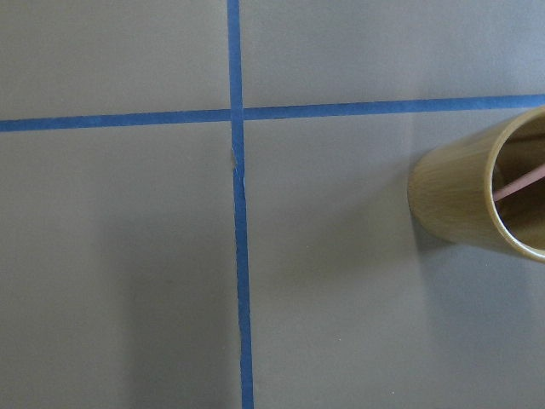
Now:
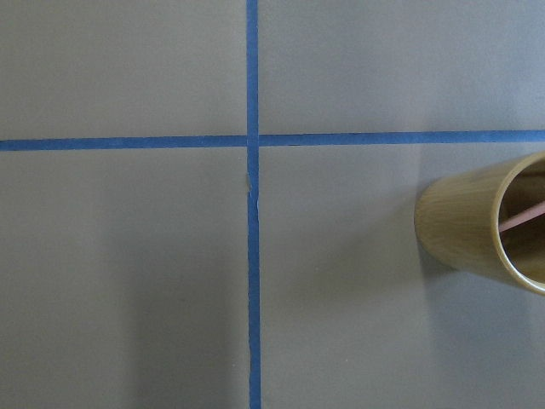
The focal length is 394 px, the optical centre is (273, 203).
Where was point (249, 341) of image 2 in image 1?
[239, 322]
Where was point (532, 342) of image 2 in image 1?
[532, 317]
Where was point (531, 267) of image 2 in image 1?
[530, 235]
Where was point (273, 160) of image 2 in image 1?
[259, 134]
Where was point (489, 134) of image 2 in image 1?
[484, 100]
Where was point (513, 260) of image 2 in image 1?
[512, 229]
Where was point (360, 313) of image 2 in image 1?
[353, 291]
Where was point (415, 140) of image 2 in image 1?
[407, 109]
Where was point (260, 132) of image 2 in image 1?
[244, 105]
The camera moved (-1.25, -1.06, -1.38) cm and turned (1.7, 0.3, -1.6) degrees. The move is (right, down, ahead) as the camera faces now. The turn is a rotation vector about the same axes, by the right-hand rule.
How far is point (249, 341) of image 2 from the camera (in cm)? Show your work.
Same point in image 1: (239, 322)
Lens distortion: small
Without the rotation = (239, 322) rotated by (-1.7, -0.3, 1.6) degrees = (233, 334)
Parallax in x = 233 - 249 = -16 px
Pixels from centre = 233 - 273 = -40 px
Depth = (focal length * move right - pixels from centre * move ahead) / parallax = (394 * (-1.25) - (-40) * (-1.38)) / (-16) = (-492.5 - 55.2) / (-16) = -547.7 / (-16) = 34.2 cm
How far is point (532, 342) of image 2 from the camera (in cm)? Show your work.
Same point in image 1: (532, 317)
Lens distortion: small
Without the rotation = (532, 317) rotated by (-1.7, -0.3, 1.6) degrees = (528, 337)
Parallax in y = 337 - 342 = -5 px, too small to triangulate
Depth: about 33.9 cm
